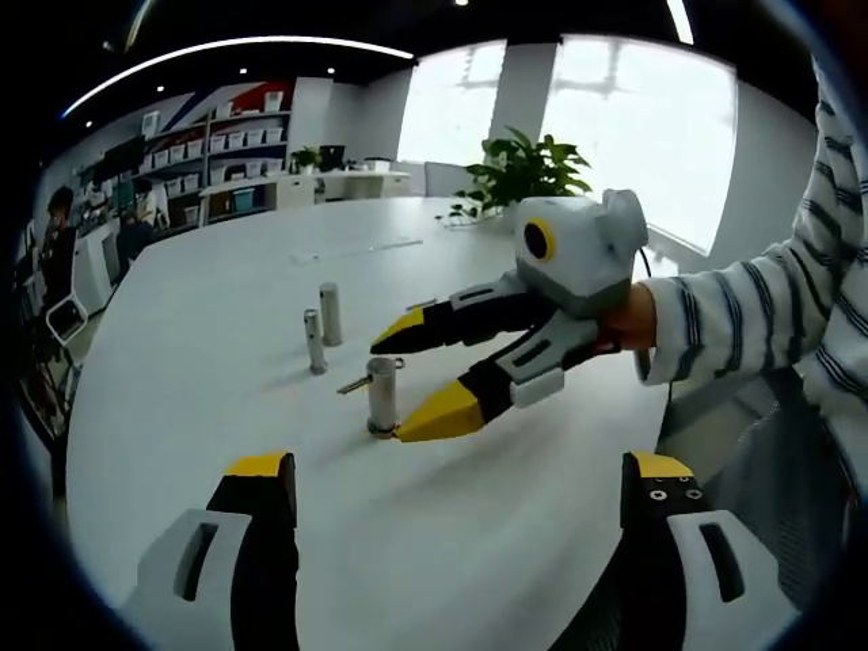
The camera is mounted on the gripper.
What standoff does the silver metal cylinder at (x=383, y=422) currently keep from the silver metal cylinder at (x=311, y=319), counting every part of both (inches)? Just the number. 3
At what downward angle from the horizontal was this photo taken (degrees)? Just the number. 33
